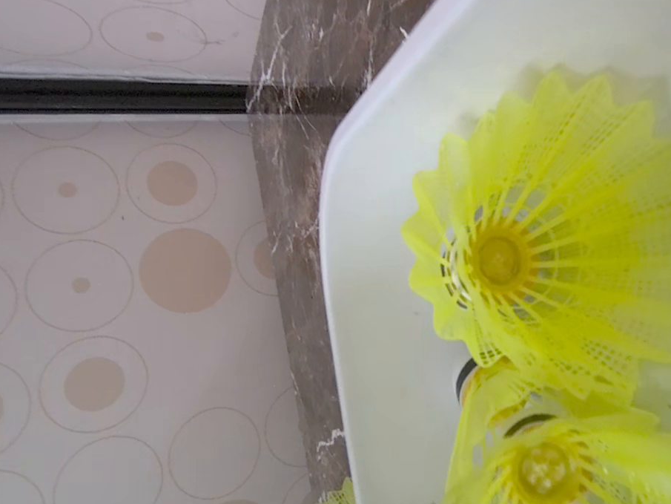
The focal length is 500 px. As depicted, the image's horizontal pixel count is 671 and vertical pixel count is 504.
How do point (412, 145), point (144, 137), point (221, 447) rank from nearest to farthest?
point (412, 145)
point (221, 447)
point (144, 137)

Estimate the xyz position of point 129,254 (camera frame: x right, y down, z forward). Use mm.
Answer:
(-244, 3, 724)

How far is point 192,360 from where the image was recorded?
0.716m

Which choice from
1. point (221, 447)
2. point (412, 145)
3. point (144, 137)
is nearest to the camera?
point (412, 145)

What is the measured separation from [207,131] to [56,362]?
1.064ft

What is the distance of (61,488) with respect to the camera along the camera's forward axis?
66.3 centimetres

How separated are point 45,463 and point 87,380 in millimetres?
89

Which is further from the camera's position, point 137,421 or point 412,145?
point 137,421

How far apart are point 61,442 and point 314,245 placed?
1.342ft

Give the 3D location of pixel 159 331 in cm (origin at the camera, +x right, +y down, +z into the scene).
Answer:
(-20.8, 9.5, 71.4)

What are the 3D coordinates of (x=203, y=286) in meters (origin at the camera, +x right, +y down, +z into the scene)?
(-0.162, 0.043, 0.735)

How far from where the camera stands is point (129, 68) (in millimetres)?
713

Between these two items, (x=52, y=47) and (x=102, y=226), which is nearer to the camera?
(x=52, y=47)

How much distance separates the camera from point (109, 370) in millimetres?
695

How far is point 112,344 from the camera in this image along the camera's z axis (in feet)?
2.300

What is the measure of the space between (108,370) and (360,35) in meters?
0.542

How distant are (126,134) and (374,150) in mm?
680

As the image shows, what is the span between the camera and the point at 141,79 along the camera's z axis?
73.5 cm

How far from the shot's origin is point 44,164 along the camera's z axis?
2.375ft

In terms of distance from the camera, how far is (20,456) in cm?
66.2

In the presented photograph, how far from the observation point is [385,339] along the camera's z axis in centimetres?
18.7

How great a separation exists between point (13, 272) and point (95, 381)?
5.76 inches

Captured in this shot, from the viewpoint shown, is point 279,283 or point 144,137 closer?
point 279,283
